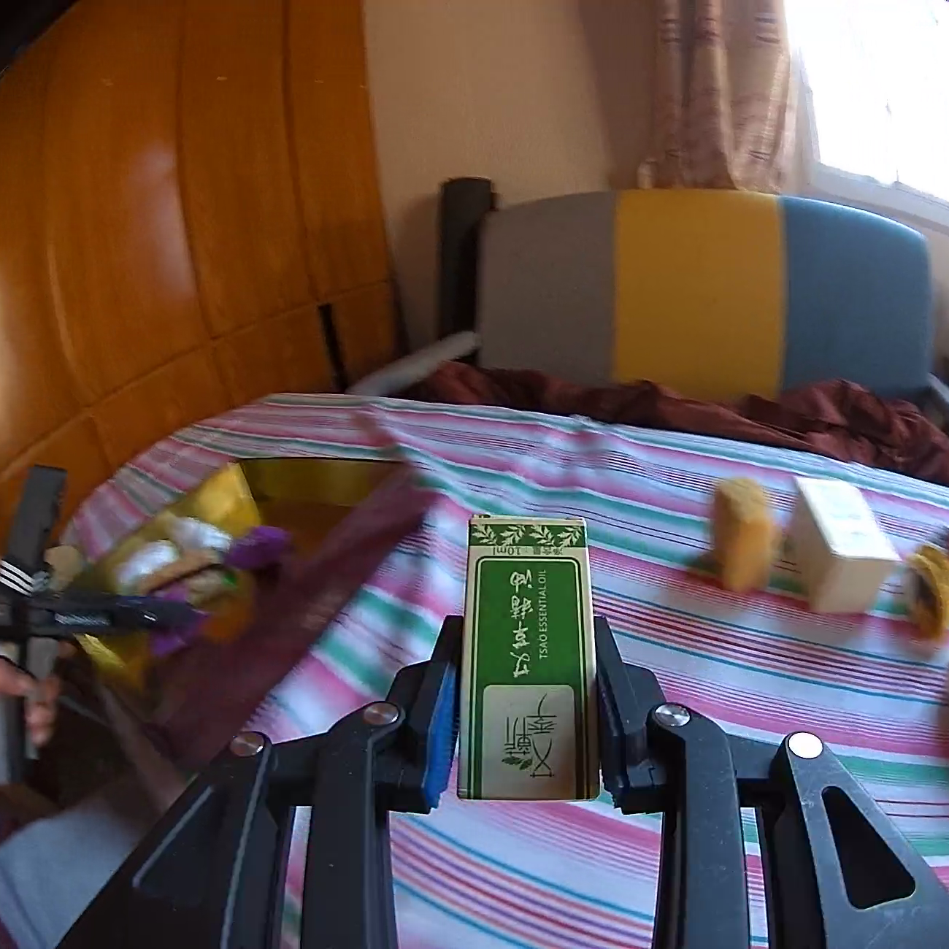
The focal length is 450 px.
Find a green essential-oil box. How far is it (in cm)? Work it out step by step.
Location: (526, 674)
Opposite edges: (463, 657), (594, 659)
Span in pixels = √((594 − 463)² + (659 − 657)²) = 131 px
True span ≈ 2.9 cm
Depth = focal length × true span / span in pixels = 450 × 2.9 / 131 = 10.0 cm
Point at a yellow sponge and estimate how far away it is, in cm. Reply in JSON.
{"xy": [745, 535], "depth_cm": 24.3}
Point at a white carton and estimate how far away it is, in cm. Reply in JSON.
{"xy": [843, 552], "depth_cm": 22.3}
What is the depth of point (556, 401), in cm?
61.2
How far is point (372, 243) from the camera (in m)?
1.28
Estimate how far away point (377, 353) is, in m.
1.41
